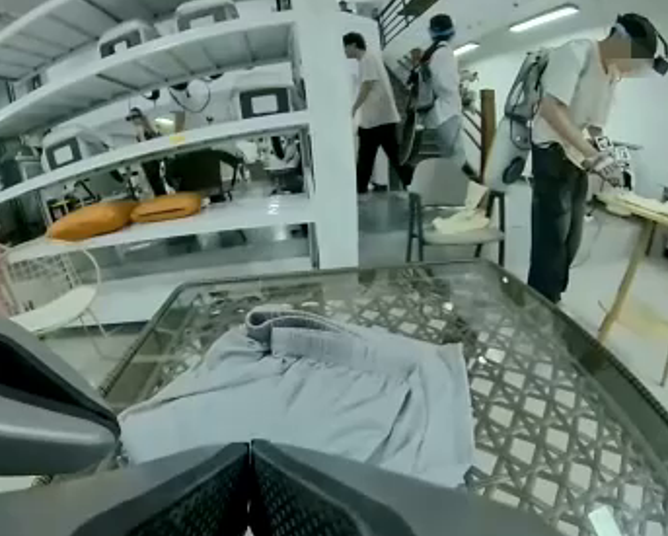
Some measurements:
Question: Need the camera-distance difference: the surface at [316, 215] minus the surface at [265, 119].
Answer: Estimated 0.24 m.

Question: What's the depth to the surface at [193, 275]?
Answer: 1.78 m, roughly.

Question: The surface at [265, 252] and the surface at [135, 151]: which is further from the camera?
Answer: The surface at [265, 252] is further.

